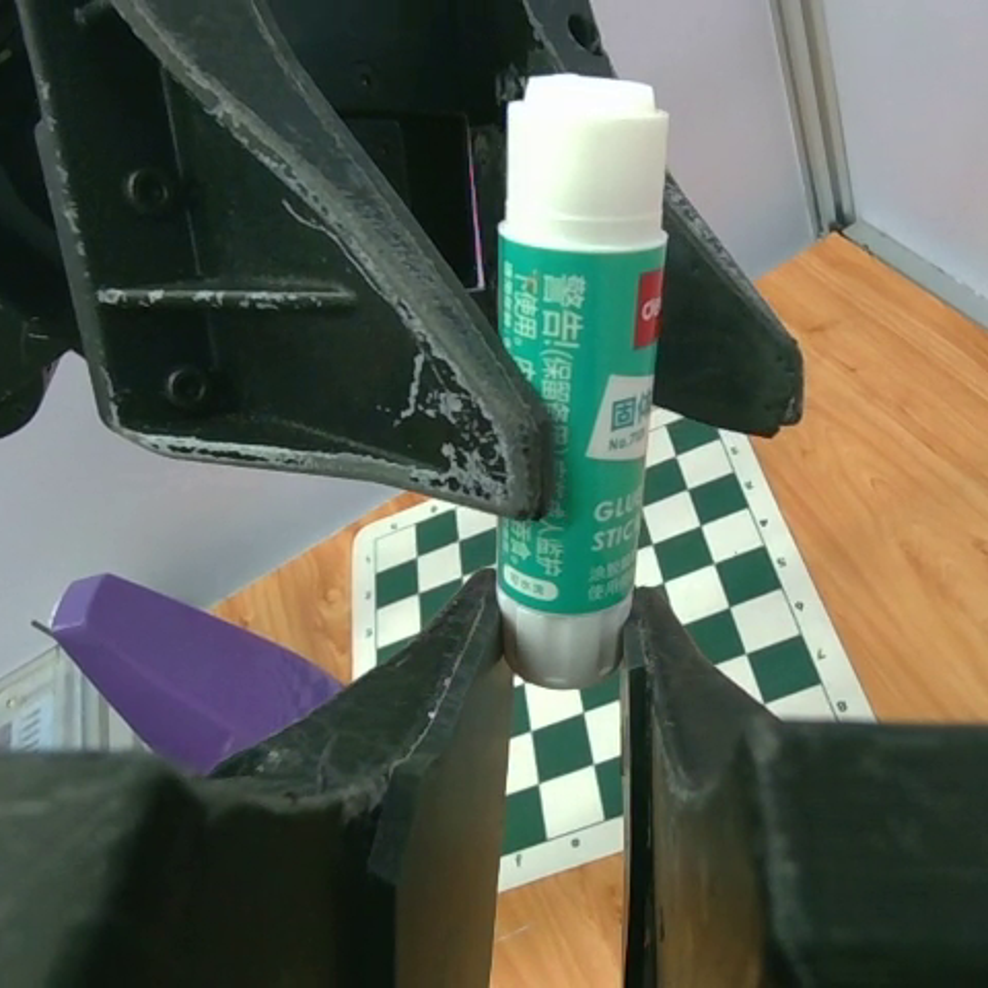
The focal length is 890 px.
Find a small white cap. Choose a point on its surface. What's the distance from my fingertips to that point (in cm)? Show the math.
Where the fingertips would meet: at (569, 596), depth ≈ 14.9 cm
Small white cap: at (585, 134), depth ≈ 9.1 cm
Ahead = object depth - fingertip depth = 9.1 - 14.9 = -5.8 cm
Right of the fingertips ≈ 0.4 cm
Down from the fingertips ≈ -5.5 cm
Straight-line distance = √(ahead² + right² + down²) = √((-5.8)² + 0.4² + (-5.5)²) = 8.0 cm
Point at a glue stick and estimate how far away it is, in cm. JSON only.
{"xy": [579, 235], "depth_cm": 9.7}
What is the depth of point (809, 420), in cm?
67.0
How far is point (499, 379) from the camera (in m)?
0.102
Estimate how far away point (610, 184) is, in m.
0.094
